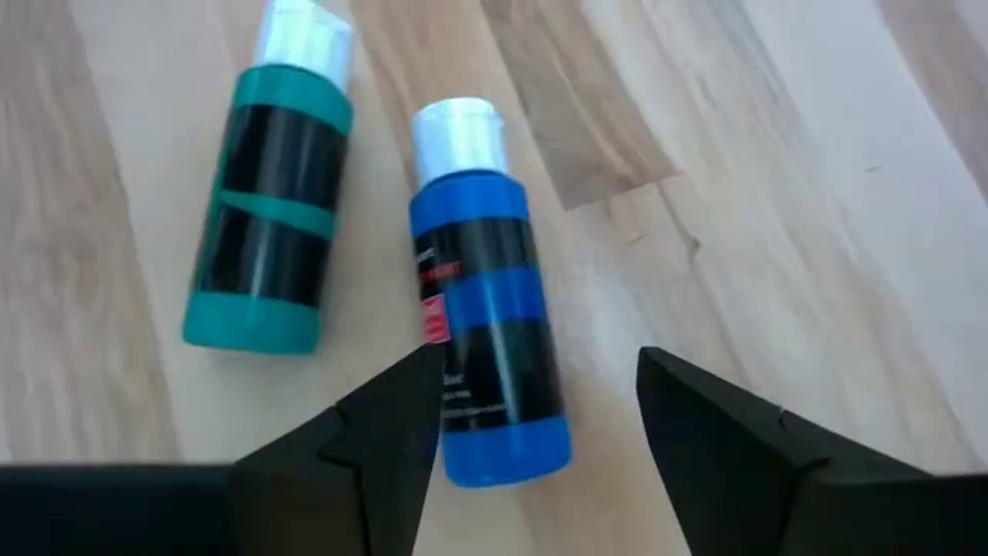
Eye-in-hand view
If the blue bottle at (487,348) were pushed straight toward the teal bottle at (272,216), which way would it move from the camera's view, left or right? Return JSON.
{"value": "left"}
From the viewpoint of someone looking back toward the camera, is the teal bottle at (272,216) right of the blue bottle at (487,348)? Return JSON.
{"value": "yes"}
